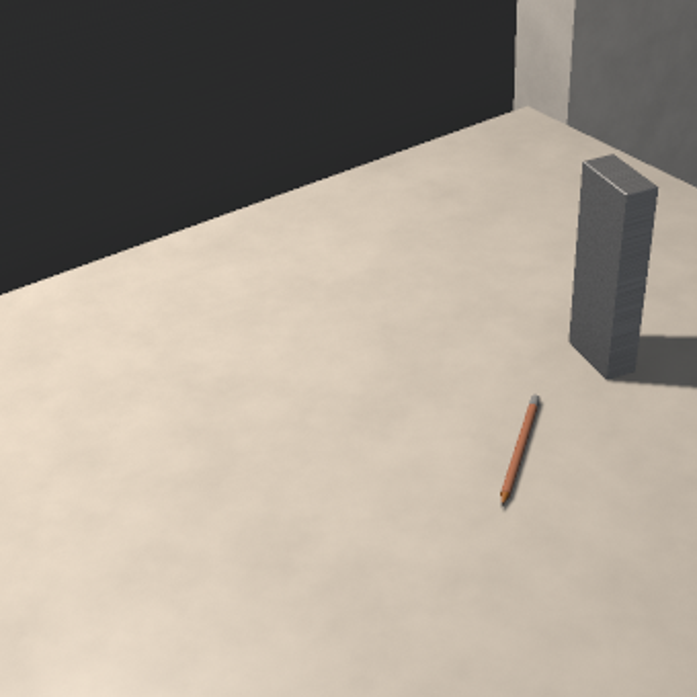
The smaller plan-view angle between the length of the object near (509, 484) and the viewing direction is 21°.
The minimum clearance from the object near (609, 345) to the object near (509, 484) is 6 cm.
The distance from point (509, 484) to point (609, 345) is 16 cm.
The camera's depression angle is 35°.
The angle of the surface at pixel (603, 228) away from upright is 0°.
